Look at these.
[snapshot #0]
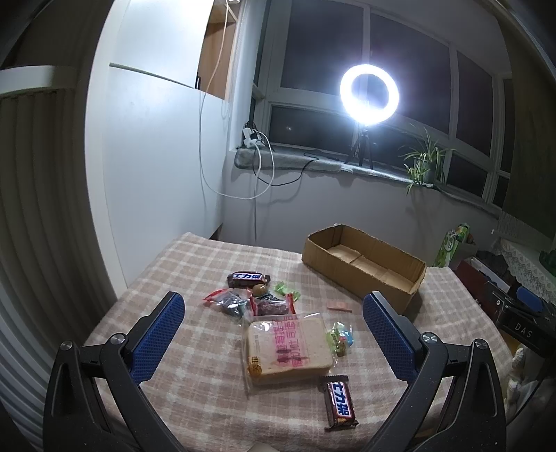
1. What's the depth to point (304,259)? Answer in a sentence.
Point (304,259) sits 47 cm from the camera.
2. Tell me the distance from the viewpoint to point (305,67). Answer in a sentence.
Along the camera's viewing axis, point (305,67) is 122 cm out.
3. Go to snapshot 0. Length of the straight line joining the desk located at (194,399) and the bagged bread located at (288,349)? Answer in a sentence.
The desk located at (194,399) and the bagged bread located at (288,349) are 13 cm apart.
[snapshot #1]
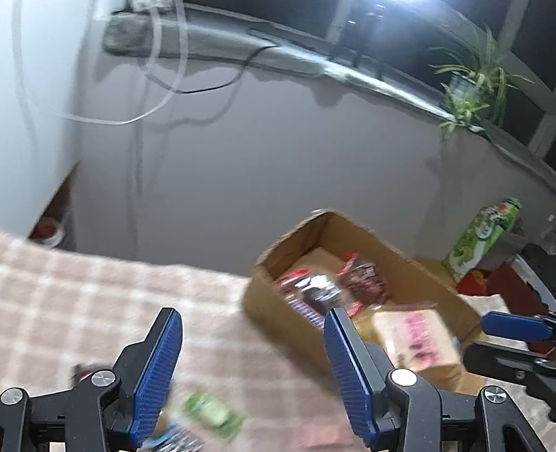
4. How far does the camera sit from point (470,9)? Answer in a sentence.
The image puts point (470,9) at a depth of 112 cm.
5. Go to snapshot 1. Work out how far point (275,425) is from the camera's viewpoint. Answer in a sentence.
Measured from the camera, point (275,425) is 23 cm away.
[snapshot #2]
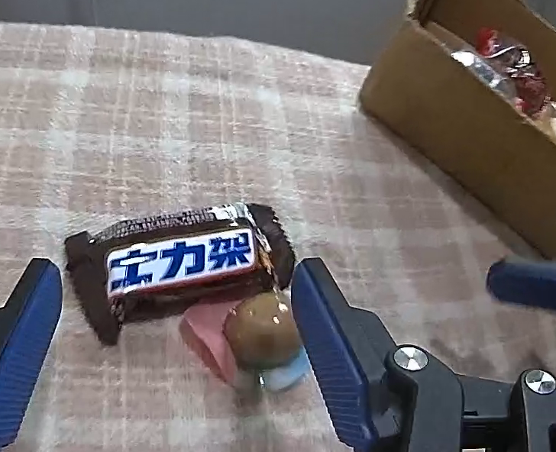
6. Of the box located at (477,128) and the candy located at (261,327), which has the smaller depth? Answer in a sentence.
Depth-wise, of the box located at (477,128) and the candy located at (261,327), the nearer is the candy.
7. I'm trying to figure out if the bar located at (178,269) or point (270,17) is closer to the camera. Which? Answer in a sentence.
In the comparison between the bar located at (178,269) and point (270,17), the closer to the camera is the bar located at (178,269).
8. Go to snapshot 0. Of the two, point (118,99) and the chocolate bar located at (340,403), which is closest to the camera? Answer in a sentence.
In the depth comparison of point (118,99) and the chocolate bar located at (340,403), the closer one is the chocolate bar located at (340,403).
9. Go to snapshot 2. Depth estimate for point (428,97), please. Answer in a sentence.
Point (428,97) lies at roughly 22 cm from the camera.
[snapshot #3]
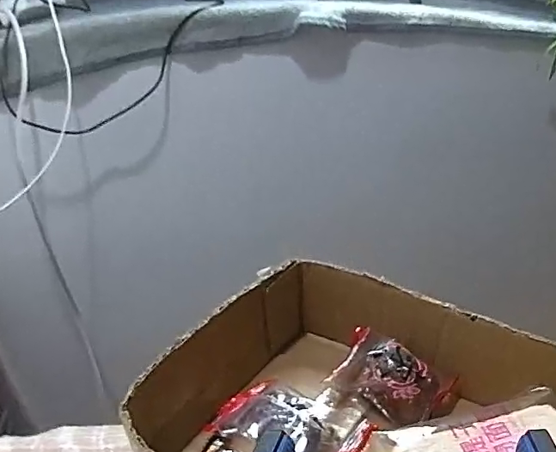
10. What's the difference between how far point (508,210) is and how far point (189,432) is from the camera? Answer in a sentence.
The distance from the camera to point (508,210) exceeds that to point (189,432) by 41 cm.
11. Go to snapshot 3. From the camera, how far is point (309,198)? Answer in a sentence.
The camera is separated from point (309,198) by 67 cm.
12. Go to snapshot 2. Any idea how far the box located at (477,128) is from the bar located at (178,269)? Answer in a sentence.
The real-world distance between the box located at (477,128) and the bar located at (178,269) is approximately 16 cm.
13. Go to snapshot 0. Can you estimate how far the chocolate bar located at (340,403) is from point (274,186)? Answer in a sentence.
The 3D distance between point (274,186) and the chocolate bar located at (340,403) comes to 78 cm.
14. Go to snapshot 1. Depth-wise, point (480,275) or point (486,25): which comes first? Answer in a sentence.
Of point (480,275) and point (486,25), the lower depth value goes to point (480,275).
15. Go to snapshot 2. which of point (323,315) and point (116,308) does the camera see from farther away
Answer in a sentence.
From the camera's viewpoint, the farther of point (323,315) and point (116,308) is point (116,308).
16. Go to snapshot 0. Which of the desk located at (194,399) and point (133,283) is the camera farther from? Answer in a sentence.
Of the two, the desk located at (194,399) and point (133,283), the farther is point (133,283).
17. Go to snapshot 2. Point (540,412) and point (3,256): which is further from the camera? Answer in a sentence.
Comparing point (540,412) with point (3,256), the object at greater depth is point (3,256).
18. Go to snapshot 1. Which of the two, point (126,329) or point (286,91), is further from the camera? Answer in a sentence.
Out of point (126,329) and point (286,91), the one further from the camera is point (286,91).
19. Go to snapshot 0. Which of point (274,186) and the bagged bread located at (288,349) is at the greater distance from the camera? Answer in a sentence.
Looking at point (274,186) and the bagged bread located at (288,349), the one further back is point (274,186).
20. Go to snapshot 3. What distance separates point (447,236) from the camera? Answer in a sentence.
The depth at point (447,236) is 71 cm.
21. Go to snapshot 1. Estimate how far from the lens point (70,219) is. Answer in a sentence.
Point (70,219) lies at roughly 68 cm from the camera.
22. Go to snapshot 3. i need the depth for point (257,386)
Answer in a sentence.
The estimated depth of point (257,386) from the camera is 32 cm.
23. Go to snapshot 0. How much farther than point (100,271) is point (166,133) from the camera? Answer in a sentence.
The extra depth of point (166,133) over point (100,271) is 12 cm.
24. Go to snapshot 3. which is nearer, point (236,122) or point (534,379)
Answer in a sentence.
Looking at point (236,122) and point (534,379), the camera sits closer to point (534,379).
